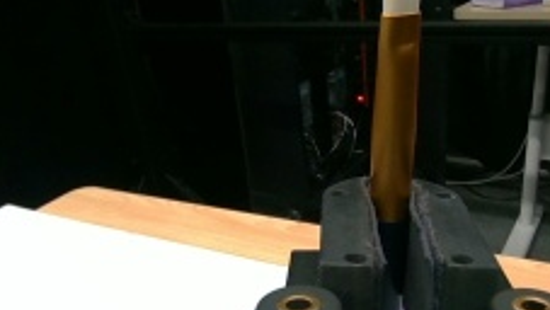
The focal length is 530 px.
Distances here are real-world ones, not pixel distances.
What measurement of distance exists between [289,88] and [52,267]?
1196mm

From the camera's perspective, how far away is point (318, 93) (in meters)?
1.927

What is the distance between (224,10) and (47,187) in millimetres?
657

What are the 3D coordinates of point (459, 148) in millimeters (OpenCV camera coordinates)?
(677, -24, 1877)

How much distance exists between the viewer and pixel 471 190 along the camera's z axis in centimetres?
198.2

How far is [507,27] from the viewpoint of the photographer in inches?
36.79

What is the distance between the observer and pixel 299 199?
1745 mm

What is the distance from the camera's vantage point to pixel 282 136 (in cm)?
164.9

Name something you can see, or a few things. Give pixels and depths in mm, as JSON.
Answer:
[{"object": "slim brush", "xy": [391, 98], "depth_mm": 94}]

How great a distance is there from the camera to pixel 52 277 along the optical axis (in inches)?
18.94

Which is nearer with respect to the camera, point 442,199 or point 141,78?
point 442,199

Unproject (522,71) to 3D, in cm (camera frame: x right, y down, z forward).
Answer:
(81.4, -27.7, 167.7)

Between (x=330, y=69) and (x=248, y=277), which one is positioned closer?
(x=248, y=277)

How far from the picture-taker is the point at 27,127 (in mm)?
1408

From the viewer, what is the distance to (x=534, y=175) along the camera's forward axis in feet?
4.988

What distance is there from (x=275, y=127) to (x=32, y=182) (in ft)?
2.189

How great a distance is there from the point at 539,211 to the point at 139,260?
156.4cm

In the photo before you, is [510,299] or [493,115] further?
[493,115]
